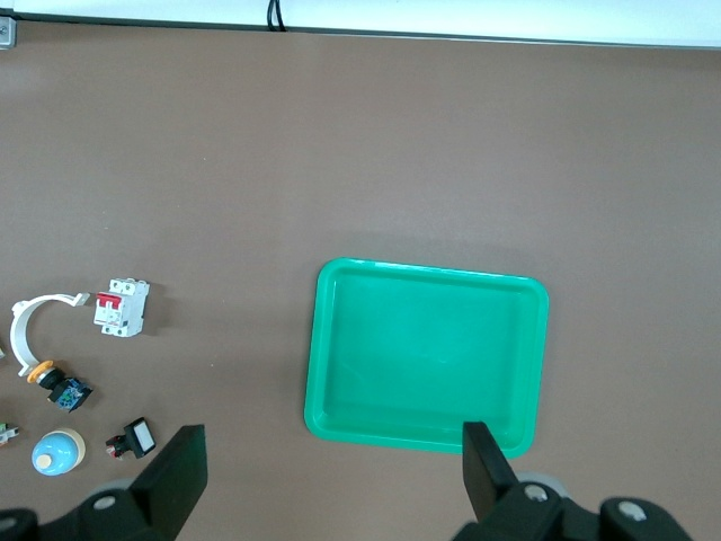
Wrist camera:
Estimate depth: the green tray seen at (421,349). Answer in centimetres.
64.9

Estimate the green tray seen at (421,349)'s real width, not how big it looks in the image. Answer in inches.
13.2

